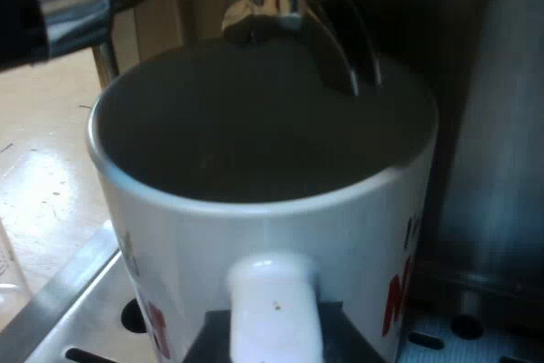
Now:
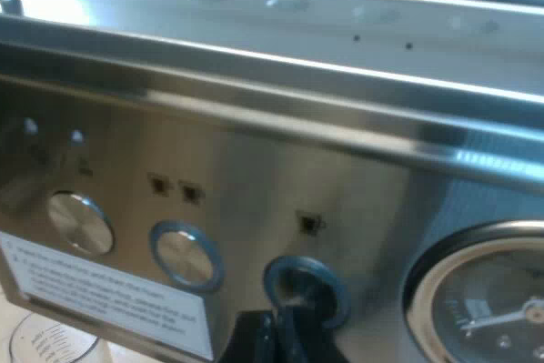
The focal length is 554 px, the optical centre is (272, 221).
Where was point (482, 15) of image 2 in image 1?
out of view
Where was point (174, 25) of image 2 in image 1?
out of view
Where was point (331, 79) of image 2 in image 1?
out of view
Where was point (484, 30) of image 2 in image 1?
out of view
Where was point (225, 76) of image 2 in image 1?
out of view
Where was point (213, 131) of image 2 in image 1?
out of view
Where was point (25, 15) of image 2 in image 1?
out of view
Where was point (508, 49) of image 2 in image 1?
out of view
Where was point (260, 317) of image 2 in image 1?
out of view
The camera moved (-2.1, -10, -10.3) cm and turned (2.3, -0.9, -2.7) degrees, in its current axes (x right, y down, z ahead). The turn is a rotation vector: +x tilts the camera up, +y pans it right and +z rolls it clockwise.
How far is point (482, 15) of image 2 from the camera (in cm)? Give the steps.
Same point in image 1: out of view, so can't triangulate
Estimated depth ≈ 10.0 cm
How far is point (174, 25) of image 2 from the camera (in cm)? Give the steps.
Same point in image 1: out of view, so can't triangulate
Estimated depth ≈ 10.3 cm
